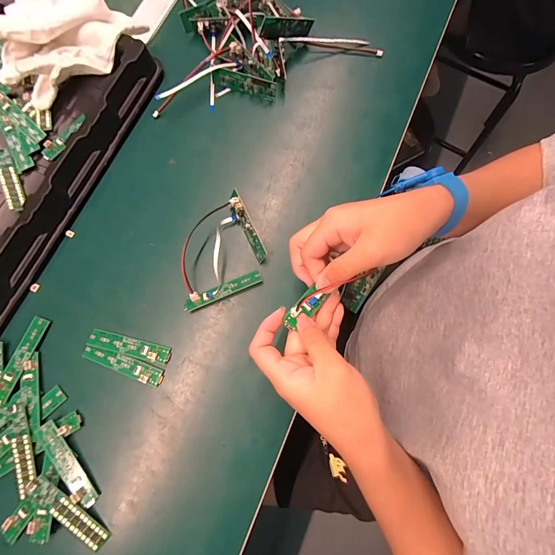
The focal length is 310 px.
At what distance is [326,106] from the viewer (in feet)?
1.235

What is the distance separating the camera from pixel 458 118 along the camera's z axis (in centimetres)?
121.9

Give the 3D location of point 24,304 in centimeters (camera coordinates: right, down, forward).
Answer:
(-26.7, 2.8, 32.7)

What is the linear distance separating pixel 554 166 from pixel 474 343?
185 mm

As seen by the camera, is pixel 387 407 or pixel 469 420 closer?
pixel 469 420

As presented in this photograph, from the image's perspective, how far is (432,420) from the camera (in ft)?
0.776

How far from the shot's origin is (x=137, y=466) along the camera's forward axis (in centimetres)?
29.2

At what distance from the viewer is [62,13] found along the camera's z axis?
35.1 centimetres

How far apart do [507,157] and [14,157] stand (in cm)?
52.1

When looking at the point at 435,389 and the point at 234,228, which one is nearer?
the point at 435,389

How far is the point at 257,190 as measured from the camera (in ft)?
1.167

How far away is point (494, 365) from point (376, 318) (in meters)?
0.133

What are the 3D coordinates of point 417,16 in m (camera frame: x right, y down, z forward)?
(0.185, -0.344, 0.408)

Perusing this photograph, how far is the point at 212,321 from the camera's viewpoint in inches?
12.68

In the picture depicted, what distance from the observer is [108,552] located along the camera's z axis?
0.274 metres

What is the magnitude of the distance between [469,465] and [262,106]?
0.404m

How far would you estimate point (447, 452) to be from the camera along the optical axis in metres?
0.207

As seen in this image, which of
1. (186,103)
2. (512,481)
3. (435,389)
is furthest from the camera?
(186,103)

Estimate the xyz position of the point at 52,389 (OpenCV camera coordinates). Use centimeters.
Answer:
(-22.3, 11.1, 30.6)

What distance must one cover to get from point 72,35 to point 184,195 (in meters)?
0.244

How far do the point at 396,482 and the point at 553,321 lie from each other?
0.483ft

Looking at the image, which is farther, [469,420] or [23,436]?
[23,436]

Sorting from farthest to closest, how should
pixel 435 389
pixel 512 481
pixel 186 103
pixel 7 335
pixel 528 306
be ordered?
pixel 186 103 > pixel 7 335 > pixel 435 389 > pixel 528 306 > pixel 512 481
